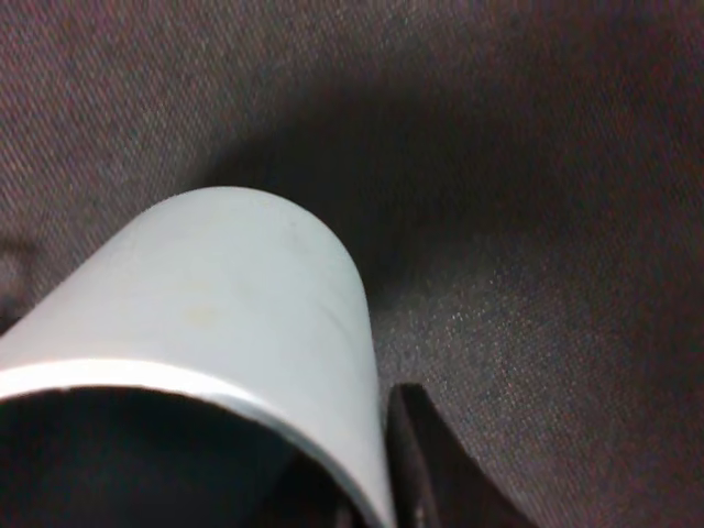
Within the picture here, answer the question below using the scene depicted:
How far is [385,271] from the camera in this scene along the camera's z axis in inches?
7.97

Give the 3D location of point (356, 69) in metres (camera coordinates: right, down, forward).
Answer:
(-0.001, -0.058, 0.194)

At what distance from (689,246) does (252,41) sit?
149 mm

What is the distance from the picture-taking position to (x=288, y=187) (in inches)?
7.69

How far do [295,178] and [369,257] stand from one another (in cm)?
3.2

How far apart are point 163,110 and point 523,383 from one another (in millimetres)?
136

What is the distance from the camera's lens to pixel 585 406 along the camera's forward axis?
216 millimetres

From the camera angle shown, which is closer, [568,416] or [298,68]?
[298,68]

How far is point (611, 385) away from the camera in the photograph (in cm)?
21.6

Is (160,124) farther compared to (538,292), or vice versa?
(538,292)

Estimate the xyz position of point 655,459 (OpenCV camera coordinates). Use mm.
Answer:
(97, 63, 221)

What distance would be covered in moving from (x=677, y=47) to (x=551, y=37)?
1.59 inches

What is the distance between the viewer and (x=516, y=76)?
0.659ft

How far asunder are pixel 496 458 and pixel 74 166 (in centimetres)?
15.4

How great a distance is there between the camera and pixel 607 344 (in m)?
0.214

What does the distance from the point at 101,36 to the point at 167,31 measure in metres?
0.018

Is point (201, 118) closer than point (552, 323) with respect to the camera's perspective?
Yes

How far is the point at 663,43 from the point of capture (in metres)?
0.206

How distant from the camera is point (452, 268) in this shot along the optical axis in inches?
8.08

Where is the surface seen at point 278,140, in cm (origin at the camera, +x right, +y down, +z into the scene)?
(-2.3, -3.7, 19.3)

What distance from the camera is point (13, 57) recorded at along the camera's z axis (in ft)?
0.599
